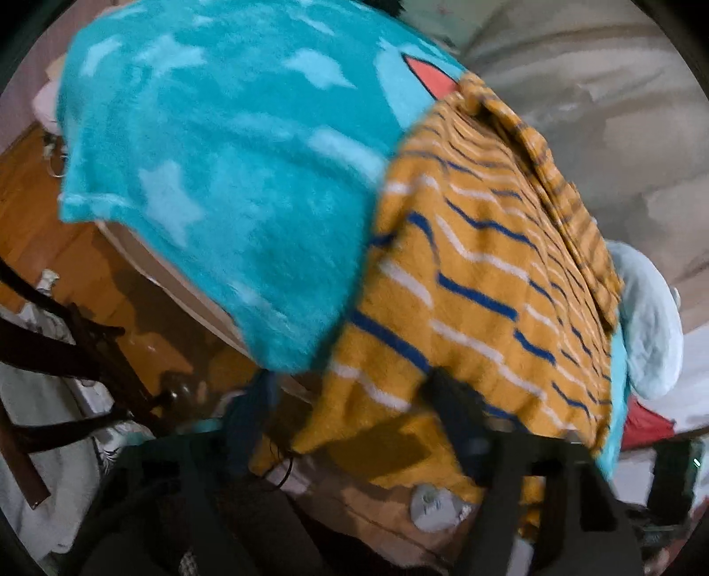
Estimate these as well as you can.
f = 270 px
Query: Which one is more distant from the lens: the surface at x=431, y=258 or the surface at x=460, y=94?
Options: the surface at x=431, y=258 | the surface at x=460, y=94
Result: the surface at x=460, y=94
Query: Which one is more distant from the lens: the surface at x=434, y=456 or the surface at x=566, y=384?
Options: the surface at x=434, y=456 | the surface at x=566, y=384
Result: the surface at x=566, y=384
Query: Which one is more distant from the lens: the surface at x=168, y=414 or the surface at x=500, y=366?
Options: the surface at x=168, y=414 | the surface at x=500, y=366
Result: the surface at x=168, y=414
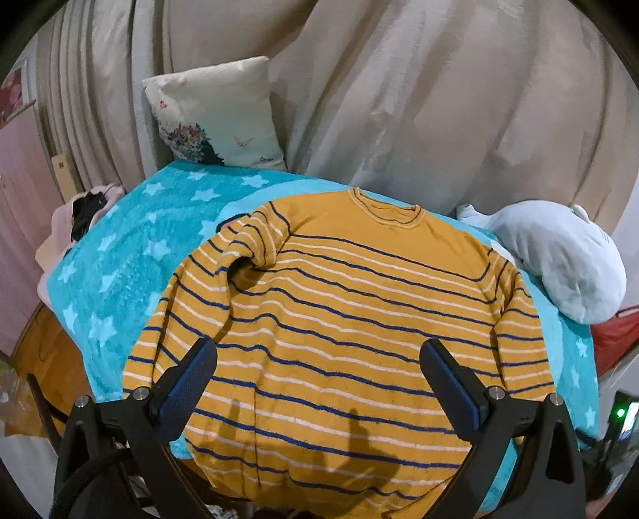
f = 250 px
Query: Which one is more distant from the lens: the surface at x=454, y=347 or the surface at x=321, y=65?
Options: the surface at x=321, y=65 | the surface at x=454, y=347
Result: the surface at x=321, y=65
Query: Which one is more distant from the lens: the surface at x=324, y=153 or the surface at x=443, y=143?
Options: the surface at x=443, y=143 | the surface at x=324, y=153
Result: the surface at x=324, y=153
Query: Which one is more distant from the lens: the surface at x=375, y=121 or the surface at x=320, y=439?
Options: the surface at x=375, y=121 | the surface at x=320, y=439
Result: the surface at x=375, y=121
